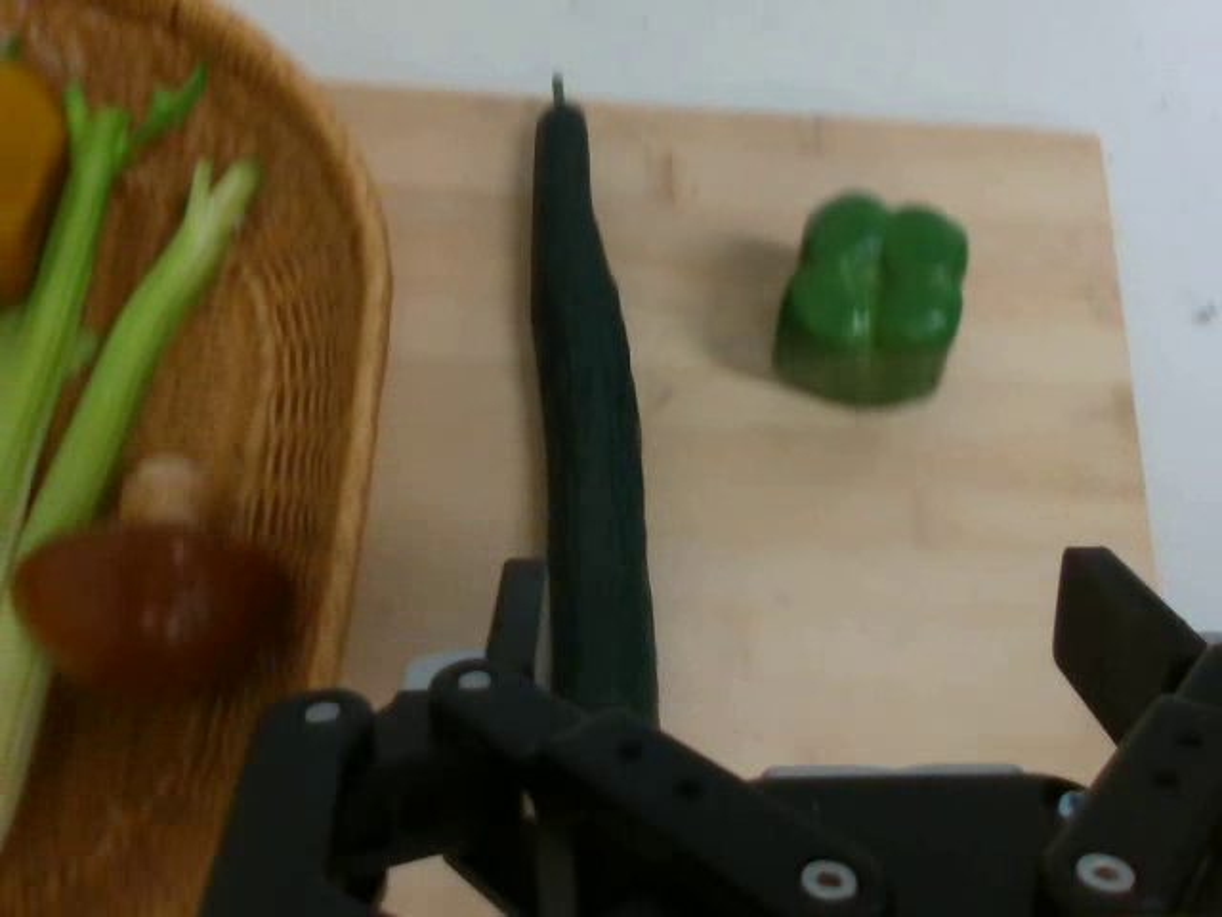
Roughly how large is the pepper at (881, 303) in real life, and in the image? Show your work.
Actual size: about 5.7 cm
Opposite edges: (790, 281), (959, 323)
Size in pixels = sqrt((959 - 790)^2 + (323 - 281)^2) = 174 px
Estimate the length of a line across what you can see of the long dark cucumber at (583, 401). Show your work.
Actual size: about 3.4 cm
Opposite edges: (543, 404), (636, 399)
Size in pixels = sqrt((636 - 543)^2 + (404 - 399)^2) = 93 px
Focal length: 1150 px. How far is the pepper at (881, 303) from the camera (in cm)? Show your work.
Depth = focal length * actual size / size in pixels = 1150 * 5.7 / 174 = 37.7 cm
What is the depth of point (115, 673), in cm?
33.5
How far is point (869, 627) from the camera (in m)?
0.430
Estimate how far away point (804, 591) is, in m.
0.430
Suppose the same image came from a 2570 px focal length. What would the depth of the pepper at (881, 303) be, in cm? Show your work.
Depth = focal length * actual size / size in pixels = 2570 * 5.7 / 174 = 84.2 cm
